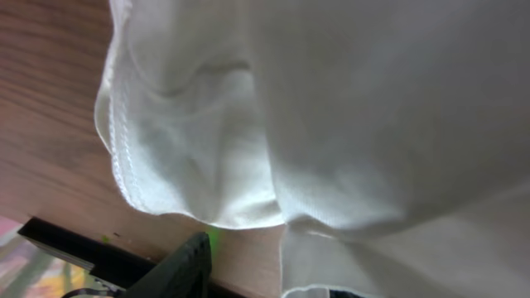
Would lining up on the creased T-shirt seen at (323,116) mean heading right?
yep
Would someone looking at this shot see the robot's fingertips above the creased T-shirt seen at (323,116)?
nope
